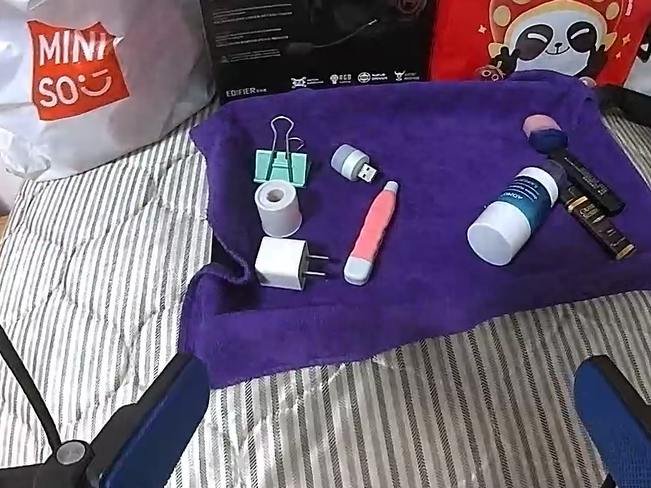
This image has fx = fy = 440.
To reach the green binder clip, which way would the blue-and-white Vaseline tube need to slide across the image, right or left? left
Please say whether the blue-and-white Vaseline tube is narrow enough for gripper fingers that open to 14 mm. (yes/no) no
